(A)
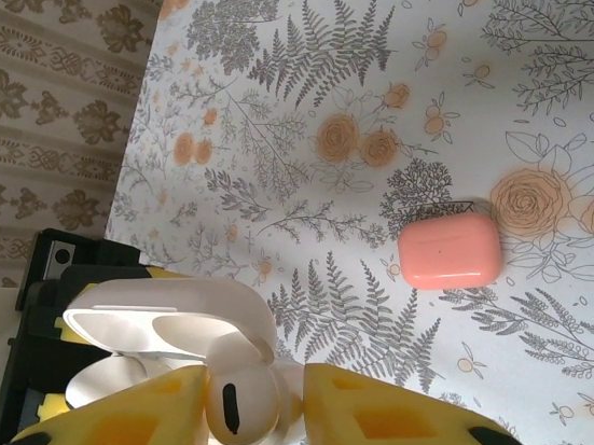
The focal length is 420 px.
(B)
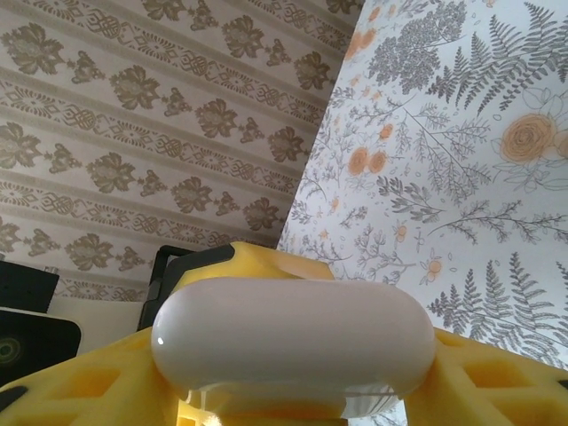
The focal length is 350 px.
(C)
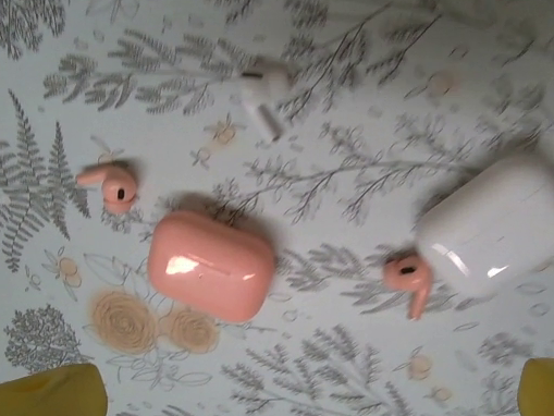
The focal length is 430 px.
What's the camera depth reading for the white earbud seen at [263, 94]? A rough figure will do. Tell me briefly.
I'd estimate 177 millimetres.
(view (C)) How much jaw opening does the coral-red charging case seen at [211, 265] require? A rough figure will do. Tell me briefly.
About 58 millimetres across.
